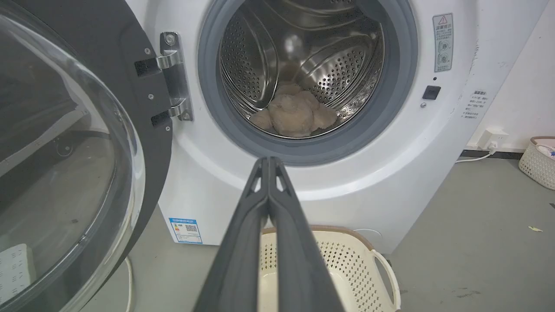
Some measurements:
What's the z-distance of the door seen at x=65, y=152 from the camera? 8.9 inches
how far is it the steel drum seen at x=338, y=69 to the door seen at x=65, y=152 27.1 inches
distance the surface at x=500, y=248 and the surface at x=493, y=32 29.1 inches
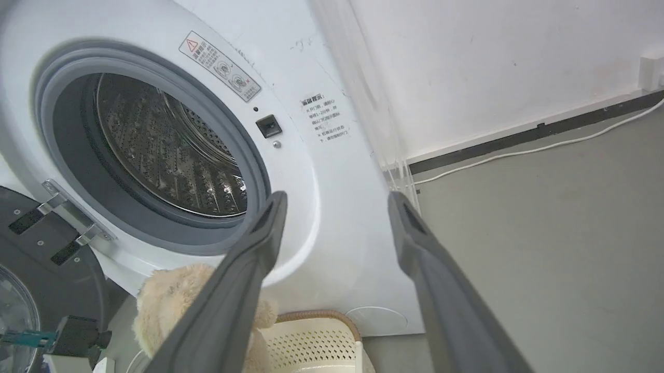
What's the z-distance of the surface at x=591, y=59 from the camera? 24.1 inches
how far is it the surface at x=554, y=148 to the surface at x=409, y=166 15.9 inches
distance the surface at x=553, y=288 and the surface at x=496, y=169 14.8 inches
